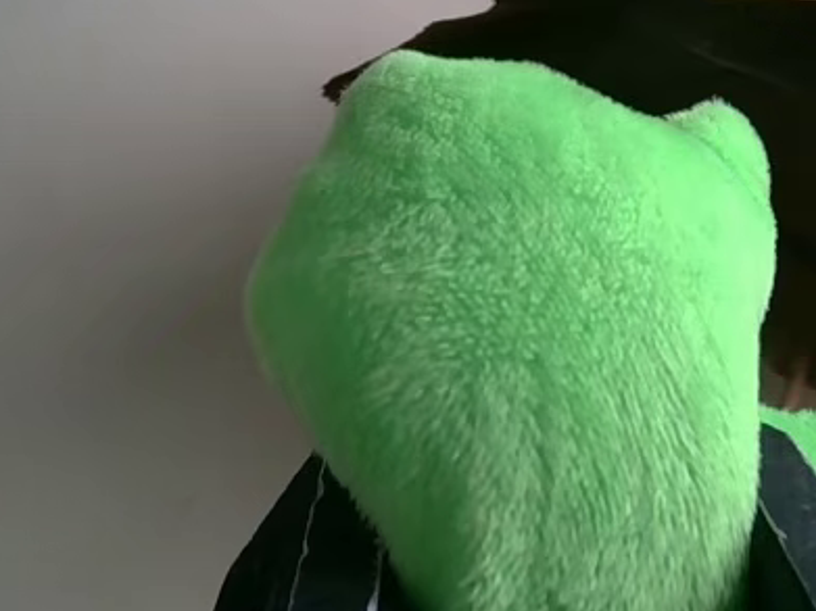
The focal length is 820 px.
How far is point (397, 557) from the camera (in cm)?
6.2
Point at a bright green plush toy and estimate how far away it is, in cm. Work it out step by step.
Pixel: (512, 280)
Opposite edges: (307, 423), (756, 455)
Size in the image = √((756 - 307)² + (455 - 423)²) = 450 px
Actual size ≈ 3.6 cm
Distance = focal length · actual size / size in the image = 820 · 3.6 / 450 = 6.6 cm
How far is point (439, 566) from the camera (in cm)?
6.0
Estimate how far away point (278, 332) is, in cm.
6.8
